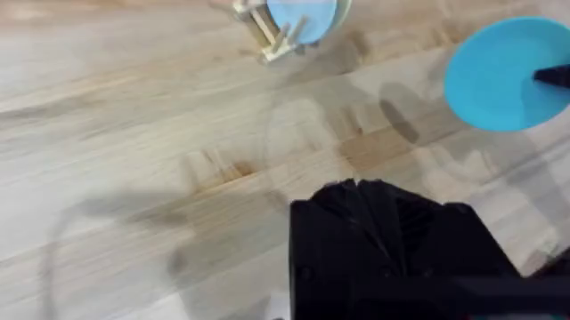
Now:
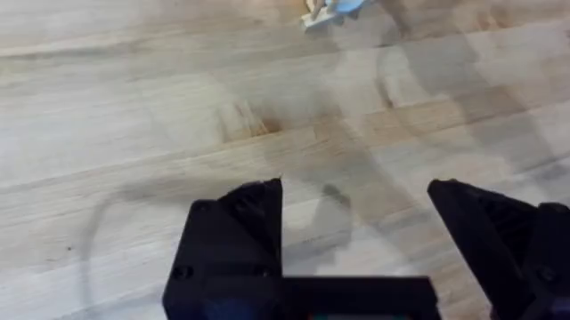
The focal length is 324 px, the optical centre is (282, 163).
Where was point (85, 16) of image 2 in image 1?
[22, 72]
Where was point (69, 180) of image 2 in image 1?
[23, 260]
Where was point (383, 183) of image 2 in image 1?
hidden
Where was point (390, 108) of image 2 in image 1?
[359, 135]
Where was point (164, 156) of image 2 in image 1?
[130, 217]
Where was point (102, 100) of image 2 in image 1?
[53, 165]
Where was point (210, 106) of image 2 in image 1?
[176, 155]
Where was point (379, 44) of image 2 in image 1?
[342, 71]
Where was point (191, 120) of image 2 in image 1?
[157, 173]
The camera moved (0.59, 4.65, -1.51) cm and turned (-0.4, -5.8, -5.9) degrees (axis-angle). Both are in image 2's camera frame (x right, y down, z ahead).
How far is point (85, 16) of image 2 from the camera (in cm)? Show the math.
Match in image 1: (22, 72)
Lens distortion: small
Without the rotation = (22, 72) rotated by (0.4, 5.8, 5.9) degrees = (81, 53)
Shift in y = 53 - 16 = 37 px
Pixels from centre = 53 - 163 = -110 px
Depth = (focal length * move down - pixels from centre * move ahead) / shift = (324 * 4.65 - (-110) * (-1.51)) / 37 = (1506.6 - 166.1) / 37 = 1340.5 / 37 = 36.2 cm
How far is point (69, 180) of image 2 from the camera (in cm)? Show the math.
Match in image 1: (23, 260)
Lens distortion: small
Without the rotation = (23, 260) rotated by (0.4, 5.8, 5.9) degrees = (66, 227)
Shift in y = 227 - 180 = 47 px
Pixels from centre = 227 - 163 = 64 px
Depth = (focal length * move down - pixels from centre * move ahead) / shift = (324 * 4.65 - 64 * (-1.51)) / 47 = (1506.6 - (-96.64)) / 47 = 1603.24 / 47 = 34.1 cm
